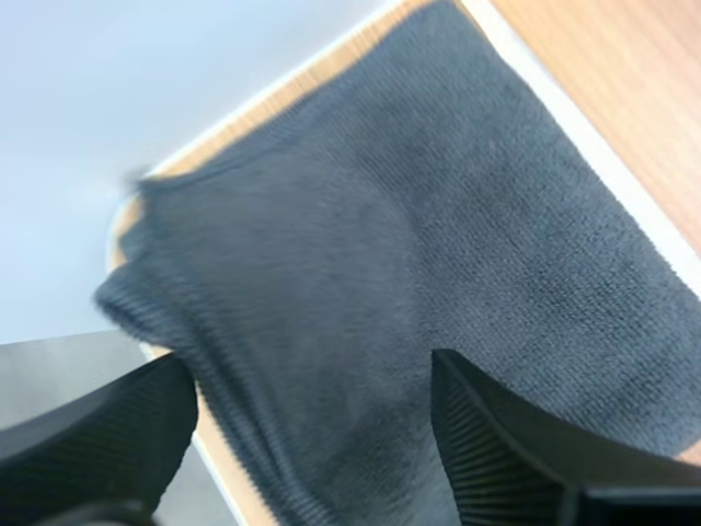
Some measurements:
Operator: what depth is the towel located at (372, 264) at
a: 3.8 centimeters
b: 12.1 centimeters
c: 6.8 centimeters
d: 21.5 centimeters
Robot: d
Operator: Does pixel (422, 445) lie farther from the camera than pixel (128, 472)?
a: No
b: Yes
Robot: b
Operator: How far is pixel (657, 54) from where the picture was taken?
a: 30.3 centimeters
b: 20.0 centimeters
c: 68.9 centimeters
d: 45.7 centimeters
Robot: b
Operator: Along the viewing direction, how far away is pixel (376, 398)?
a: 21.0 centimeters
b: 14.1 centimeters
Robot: a
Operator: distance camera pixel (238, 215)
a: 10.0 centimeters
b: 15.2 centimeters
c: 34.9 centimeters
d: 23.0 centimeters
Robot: d
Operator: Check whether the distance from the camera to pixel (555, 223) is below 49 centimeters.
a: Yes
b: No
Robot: a
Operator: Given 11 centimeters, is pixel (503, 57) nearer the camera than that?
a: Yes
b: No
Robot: b
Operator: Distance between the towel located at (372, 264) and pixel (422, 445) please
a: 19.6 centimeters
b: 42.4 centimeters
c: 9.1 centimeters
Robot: c
